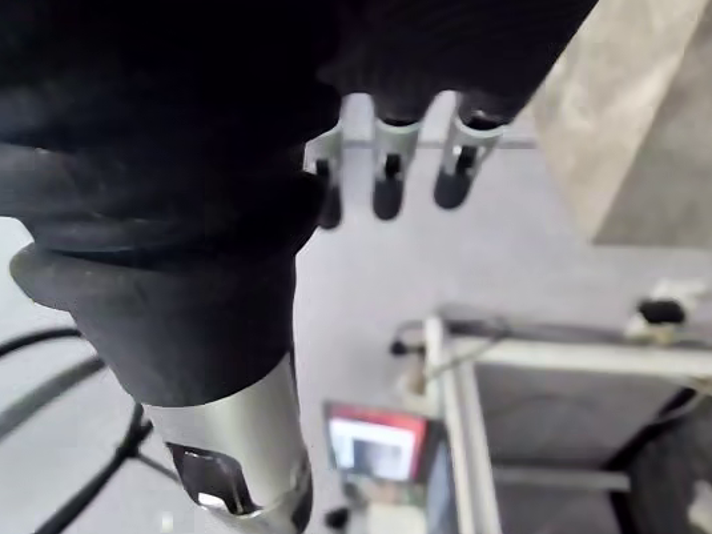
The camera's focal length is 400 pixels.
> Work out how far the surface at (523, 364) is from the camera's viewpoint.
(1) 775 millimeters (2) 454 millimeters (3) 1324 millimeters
(1)
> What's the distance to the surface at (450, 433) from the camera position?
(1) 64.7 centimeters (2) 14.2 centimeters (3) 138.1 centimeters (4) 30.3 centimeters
(1)
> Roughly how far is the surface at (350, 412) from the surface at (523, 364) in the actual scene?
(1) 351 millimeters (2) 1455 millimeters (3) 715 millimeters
(1)
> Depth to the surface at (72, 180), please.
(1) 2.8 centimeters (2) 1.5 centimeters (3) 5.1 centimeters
(3)
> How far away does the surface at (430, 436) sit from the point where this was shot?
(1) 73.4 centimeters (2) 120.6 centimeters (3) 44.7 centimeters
(1)
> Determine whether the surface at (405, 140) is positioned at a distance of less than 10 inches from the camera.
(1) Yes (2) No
(1)
